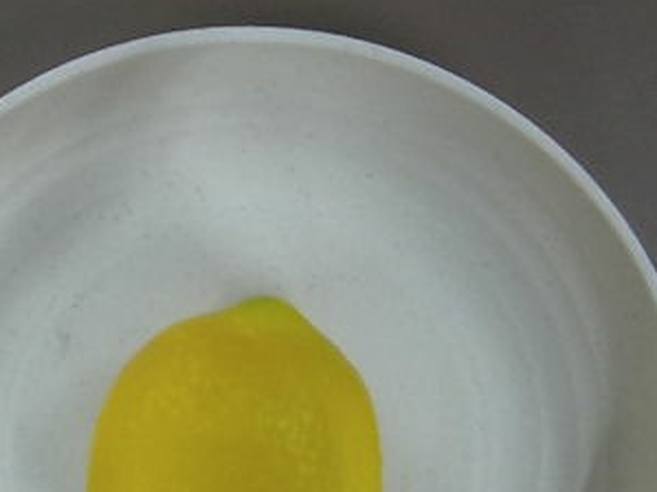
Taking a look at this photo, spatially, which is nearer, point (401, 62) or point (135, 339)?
point (401, 62)

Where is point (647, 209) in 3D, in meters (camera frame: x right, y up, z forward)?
(0.073, 0.008, 0.248)

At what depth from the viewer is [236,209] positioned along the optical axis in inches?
9.28

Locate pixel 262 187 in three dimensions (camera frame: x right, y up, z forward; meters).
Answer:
(-0.015, 0.013, 0.235)

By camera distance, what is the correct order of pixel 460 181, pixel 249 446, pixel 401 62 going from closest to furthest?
pixel 249 446 < pixel 401 62 < pixel 460 181

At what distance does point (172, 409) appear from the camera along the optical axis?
192mm

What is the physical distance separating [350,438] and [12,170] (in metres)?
0.095

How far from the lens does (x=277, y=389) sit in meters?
0.193

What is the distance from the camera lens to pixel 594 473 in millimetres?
244

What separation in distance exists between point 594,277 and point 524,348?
0.078ft

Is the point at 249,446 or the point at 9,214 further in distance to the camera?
the point at 9,214

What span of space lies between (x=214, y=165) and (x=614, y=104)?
3.63 inches

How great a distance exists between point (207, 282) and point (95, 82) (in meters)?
0.054

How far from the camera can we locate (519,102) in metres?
0.243

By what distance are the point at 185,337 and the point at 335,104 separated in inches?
2.43

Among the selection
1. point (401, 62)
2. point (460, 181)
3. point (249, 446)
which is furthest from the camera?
point (460, 181)

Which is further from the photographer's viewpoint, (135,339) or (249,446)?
(135,339)

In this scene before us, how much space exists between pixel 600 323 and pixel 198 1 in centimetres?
11.6

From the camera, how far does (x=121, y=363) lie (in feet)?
0.780

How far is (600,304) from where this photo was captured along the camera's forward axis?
234 mm

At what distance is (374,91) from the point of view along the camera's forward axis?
221 millimetres

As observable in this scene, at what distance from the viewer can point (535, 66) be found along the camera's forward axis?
0.795ft

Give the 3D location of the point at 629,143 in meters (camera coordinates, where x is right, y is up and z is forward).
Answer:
(0.068, 0.023, 0.246)
